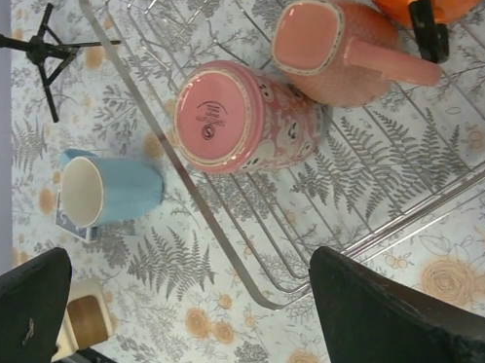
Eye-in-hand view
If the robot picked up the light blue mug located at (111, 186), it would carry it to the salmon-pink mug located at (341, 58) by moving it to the right in the frame.
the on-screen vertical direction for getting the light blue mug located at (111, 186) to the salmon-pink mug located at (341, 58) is up
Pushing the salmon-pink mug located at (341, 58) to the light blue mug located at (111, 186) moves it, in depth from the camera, farther
